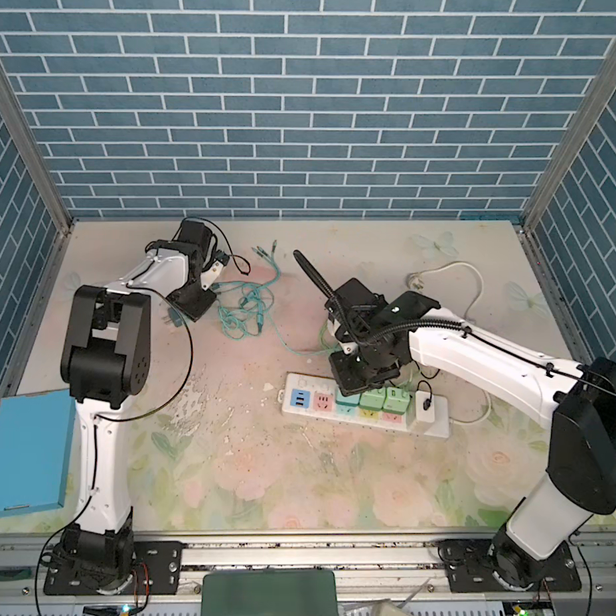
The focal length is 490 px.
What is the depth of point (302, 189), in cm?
120.7
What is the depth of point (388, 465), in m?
0.860
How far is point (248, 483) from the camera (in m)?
0.838
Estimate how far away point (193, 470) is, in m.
0.849
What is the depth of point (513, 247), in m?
1.210
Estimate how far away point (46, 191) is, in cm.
118.2
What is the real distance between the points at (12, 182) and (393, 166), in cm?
85.6
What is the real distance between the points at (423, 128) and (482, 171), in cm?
21.3
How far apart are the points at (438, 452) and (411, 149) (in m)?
0.647
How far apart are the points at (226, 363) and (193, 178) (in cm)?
46.3
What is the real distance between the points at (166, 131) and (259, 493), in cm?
76.2
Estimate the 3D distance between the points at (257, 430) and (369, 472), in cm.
21.1
